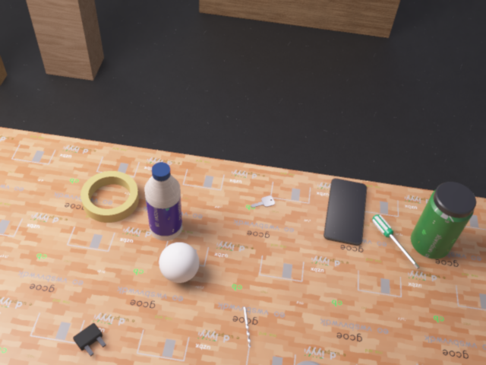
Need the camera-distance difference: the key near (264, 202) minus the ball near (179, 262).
Roughly 15.9 cm farther from the camera.

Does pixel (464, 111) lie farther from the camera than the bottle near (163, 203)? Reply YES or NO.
YES.

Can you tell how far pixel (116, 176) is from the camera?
106.9 cm.

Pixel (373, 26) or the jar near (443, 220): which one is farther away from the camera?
pixel (373, 26)

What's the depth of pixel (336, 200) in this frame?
Close to 108.3 cm.

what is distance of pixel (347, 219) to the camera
It's about 105.6 cm away.

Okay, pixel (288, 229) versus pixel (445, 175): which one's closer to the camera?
Pixel (288, 229) is nearer the lens.

